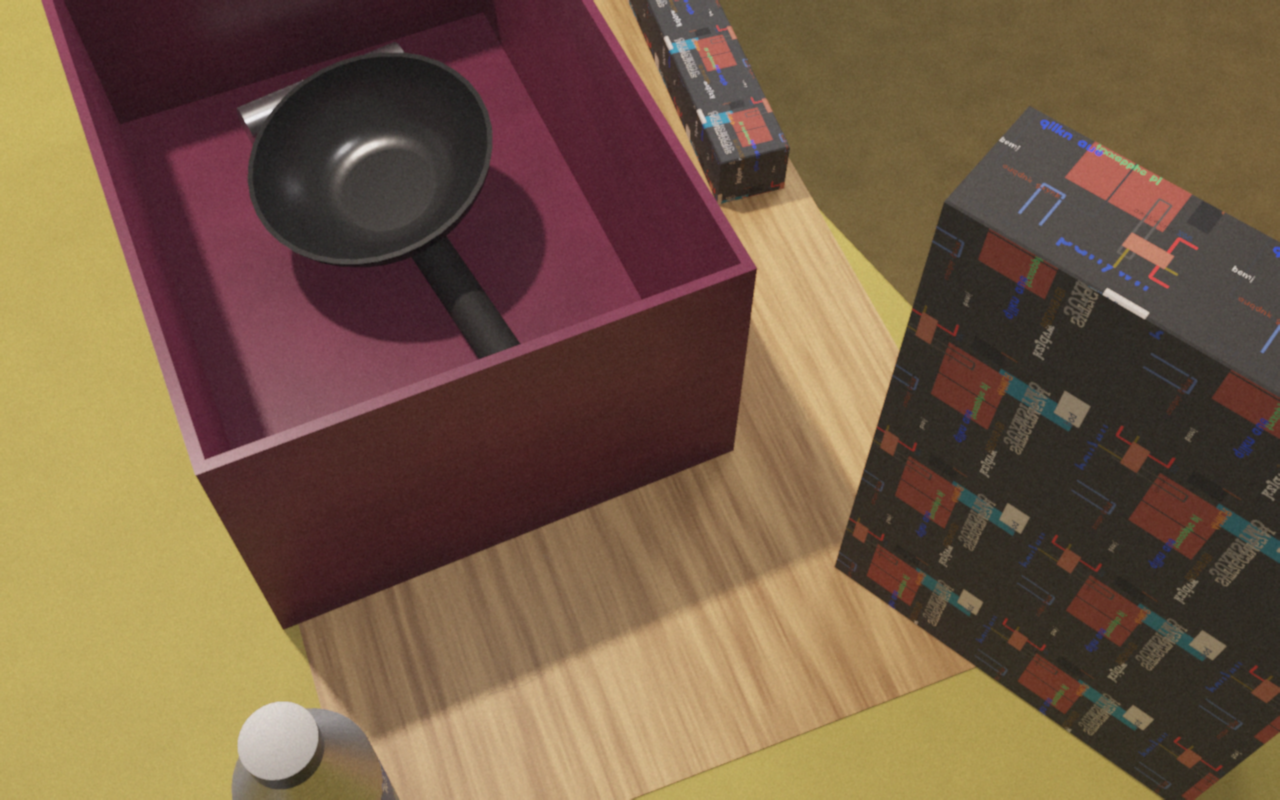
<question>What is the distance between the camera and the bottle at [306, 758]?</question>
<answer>20.6 inches.</answer>
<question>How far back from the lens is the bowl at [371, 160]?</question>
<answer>33.1 inches.</answer>
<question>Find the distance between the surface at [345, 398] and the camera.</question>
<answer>31.1 inches.</answer>
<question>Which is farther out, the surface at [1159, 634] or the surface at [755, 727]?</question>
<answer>The surface at [755, 727].</answer>
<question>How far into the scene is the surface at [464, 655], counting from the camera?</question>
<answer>28.2 inches.</answer>
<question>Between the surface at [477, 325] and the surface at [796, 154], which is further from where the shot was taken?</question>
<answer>The surface at [796, 154].</answer>
